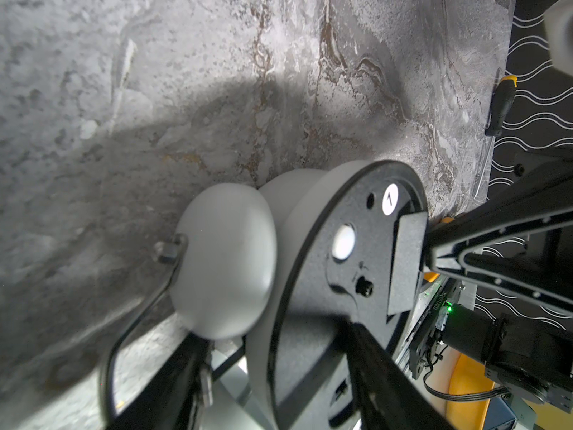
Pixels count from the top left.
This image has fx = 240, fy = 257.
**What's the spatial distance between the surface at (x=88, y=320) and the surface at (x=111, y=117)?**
Approx. 64 millimeters.

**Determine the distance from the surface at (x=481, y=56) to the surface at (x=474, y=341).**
Approx. 371 millimeters.

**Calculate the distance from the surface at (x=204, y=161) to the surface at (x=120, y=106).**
Approx. 32 millimeters.

